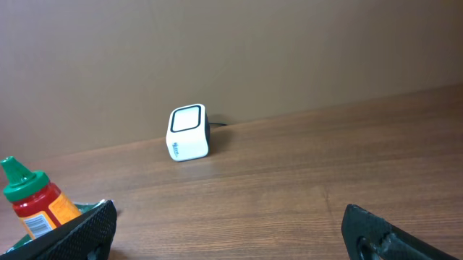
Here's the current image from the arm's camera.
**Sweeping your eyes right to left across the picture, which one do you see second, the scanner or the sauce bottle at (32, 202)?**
the sauce bottle

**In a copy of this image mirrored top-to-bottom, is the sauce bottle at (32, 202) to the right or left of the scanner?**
left

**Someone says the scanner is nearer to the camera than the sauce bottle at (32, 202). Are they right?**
no

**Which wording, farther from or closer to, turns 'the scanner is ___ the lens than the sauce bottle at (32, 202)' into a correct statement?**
farther from

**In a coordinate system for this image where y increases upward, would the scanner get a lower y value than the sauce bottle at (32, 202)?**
no

